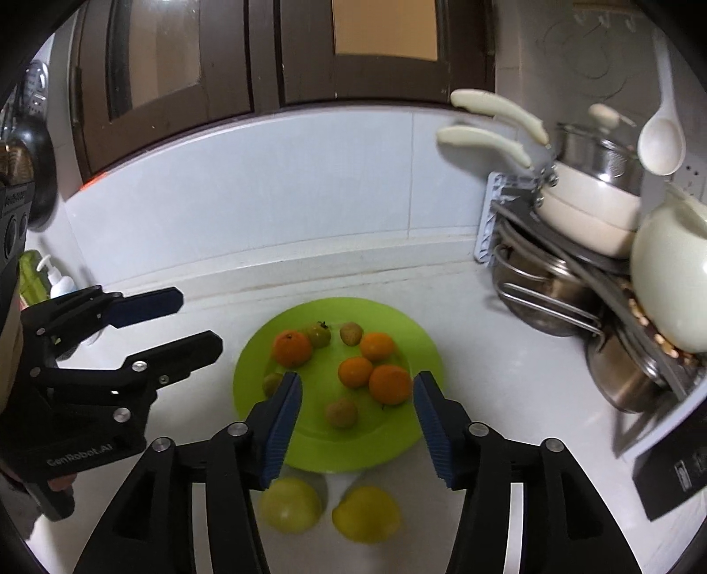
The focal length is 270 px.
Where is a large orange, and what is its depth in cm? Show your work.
Position in the image: (389, 383)
Edges: (390, 364), (390, 405)
Apparent size = 405 - 364 = 41 px
Physical size: about 3.9 cm
Depth = focal length * physical size / apparent size = 270 * 3.9 / 41 = 25.7 cm
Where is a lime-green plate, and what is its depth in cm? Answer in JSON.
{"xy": [384, 431], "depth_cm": 22.7}
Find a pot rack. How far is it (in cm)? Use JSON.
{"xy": [509, 194], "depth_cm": 34.8}
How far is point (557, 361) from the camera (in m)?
0.28
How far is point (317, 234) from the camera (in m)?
0.39
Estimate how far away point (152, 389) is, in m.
0.09
